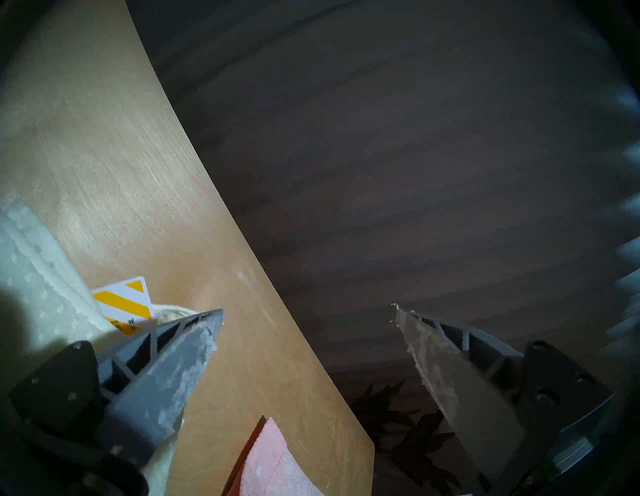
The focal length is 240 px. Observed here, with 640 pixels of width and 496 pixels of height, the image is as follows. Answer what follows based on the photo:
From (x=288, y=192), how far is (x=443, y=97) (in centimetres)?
56.7

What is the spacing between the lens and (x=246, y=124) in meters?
0.765

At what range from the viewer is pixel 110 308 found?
112 millimetres

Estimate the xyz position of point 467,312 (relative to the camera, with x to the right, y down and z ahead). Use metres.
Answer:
(0.641, 0.279, 0.969)

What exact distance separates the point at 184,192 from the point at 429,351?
0.258 m

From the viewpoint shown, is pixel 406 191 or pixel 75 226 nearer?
pixel 75 226

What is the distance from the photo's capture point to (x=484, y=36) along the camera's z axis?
0.516 metres

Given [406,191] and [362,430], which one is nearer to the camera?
[362,430]

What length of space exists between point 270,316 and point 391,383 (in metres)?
1.269

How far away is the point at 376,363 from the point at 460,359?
1316 millimetres

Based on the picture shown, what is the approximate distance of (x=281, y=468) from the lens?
255 mm

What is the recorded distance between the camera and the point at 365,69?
24.78 inches

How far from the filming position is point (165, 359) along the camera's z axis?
2.72 inches

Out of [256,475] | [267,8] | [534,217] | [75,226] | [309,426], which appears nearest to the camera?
[75,226]

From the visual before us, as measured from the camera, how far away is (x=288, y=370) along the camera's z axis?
0.345 meters

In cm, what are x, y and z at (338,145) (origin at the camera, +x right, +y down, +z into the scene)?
(7.2, -31.8, 75.1)

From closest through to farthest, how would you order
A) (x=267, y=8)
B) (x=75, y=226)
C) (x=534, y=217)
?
1. (x=75, y=226)
2. (x=267, y=8)
3. (x=534, y=217)

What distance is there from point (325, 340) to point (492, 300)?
0.774 meters

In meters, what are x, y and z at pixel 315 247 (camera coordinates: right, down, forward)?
(-0.001, 0.004, 0.954)

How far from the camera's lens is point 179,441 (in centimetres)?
16.7

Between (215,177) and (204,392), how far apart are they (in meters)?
0.827

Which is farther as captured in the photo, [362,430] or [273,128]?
[273,128]

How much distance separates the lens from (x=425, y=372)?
3.41 inches
